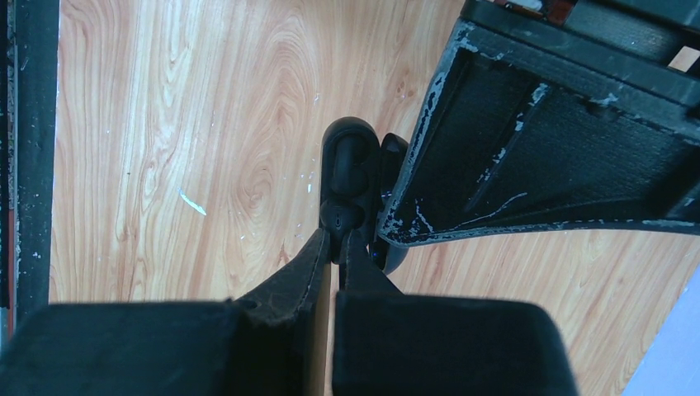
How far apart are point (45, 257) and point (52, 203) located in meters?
0.06

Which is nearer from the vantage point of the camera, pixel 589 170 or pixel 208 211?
pixel 589 170

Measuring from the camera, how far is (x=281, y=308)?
71 mm

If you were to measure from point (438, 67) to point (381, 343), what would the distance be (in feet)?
0.24

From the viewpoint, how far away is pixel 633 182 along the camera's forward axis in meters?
0.09

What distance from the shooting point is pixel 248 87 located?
29.6cm

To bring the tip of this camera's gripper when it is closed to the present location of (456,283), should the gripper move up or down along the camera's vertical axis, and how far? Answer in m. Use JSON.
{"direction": "down", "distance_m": 0.079}

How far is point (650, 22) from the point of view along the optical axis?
69 mm

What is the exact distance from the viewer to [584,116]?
0.08 meters

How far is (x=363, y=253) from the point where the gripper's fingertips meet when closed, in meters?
0.04

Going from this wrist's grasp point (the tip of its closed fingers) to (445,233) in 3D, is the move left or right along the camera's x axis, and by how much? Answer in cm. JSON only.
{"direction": "right", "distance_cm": 3.9}

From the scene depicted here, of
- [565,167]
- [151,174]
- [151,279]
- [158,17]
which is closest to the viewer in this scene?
[565,167]

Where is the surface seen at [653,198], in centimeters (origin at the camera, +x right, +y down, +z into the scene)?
(7.3, 0.1, 8.4)

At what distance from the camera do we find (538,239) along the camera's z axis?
38.9 cm

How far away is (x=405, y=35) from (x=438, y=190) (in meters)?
0.23

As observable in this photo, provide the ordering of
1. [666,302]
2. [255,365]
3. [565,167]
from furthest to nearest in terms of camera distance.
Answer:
[666,302] > [565,167] > [255,365]

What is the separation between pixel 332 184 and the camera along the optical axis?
0.467 feet

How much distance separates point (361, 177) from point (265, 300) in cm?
7.4

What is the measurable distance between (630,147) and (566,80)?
27 millimetres

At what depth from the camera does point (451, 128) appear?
101 millimetres

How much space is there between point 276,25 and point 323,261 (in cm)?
24.3

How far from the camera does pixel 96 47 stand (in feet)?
0.89

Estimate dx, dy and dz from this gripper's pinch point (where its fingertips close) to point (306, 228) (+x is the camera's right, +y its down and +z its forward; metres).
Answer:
(-0.032, 0.013, 0.194)

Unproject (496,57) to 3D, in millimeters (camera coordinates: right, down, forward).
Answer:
(33, -30, 77)

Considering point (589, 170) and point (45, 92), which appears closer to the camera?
point (589, 170)

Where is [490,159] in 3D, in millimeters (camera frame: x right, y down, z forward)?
(41, -10, 100)

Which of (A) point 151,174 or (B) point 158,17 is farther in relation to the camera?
(A) point 151,174
